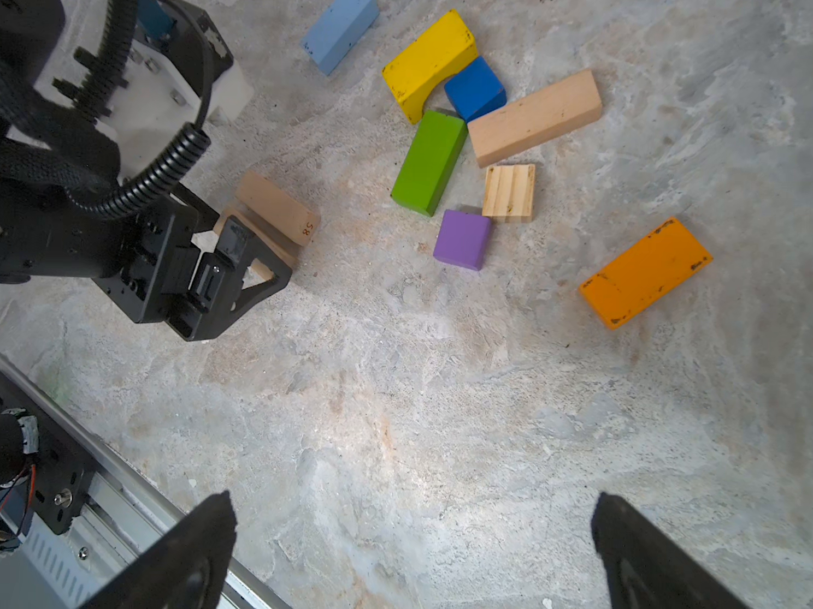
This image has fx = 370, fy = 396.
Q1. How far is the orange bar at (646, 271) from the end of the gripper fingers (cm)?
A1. roughly 17.6 centimeters

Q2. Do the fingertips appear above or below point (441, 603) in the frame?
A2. above

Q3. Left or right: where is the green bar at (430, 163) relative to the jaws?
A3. right

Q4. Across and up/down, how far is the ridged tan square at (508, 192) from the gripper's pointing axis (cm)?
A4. 6.2 centimeters right; 4.6 centimeters up

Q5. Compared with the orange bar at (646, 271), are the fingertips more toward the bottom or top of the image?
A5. bottom

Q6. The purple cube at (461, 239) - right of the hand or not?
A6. yep

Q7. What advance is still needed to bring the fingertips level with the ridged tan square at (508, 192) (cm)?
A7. roughly 16.8 centimeters

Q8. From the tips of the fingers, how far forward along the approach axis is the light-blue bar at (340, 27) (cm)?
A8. roughly 27.8 centimeters

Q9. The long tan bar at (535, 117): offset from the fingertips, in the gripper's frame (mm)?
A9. 79 millimeters right; 84 millimeters up; 186 millimeters forward

